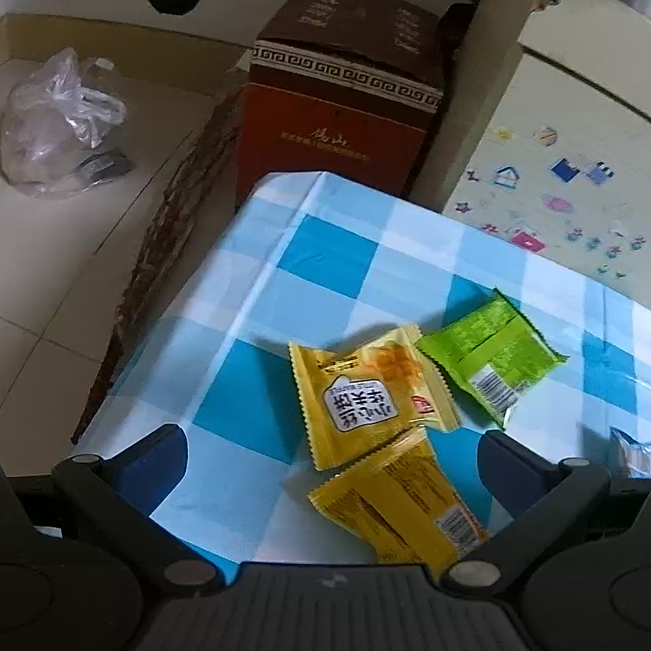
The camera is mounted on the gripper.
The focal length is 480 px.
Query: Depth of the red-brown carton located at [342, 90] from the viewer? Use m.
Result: 0.473
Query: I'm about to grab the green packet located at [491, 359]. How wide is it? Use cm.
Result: 5.9
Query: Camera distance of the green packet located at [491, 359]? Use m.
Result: 0.274
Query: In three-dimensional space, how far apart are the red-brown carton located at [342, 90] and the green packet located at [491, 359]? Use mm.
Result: 344
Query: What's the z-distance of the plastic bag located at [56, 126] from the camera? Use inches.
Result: 21.1
